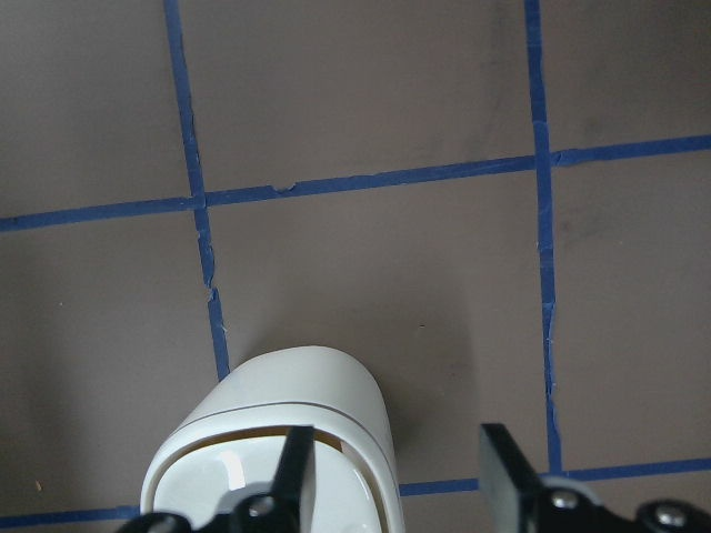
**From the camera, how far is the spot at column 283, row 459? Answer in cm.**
Around 13.3 cm

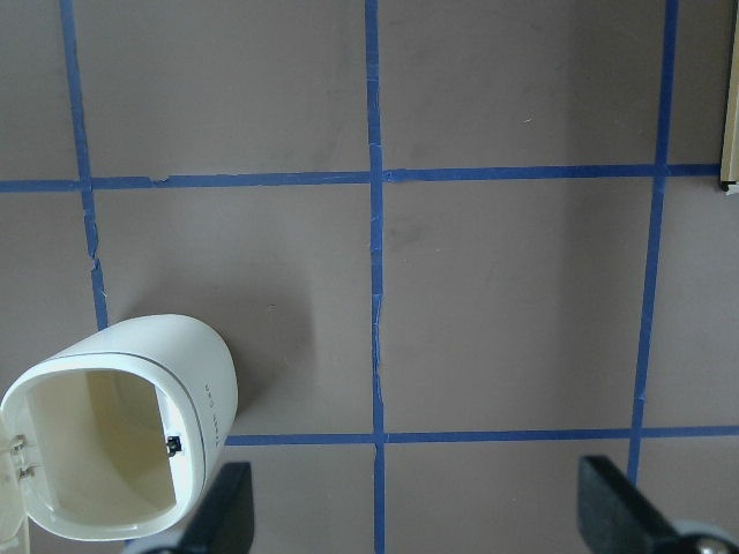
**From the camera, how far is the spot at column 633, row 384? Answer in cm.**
Around 48.4 cm

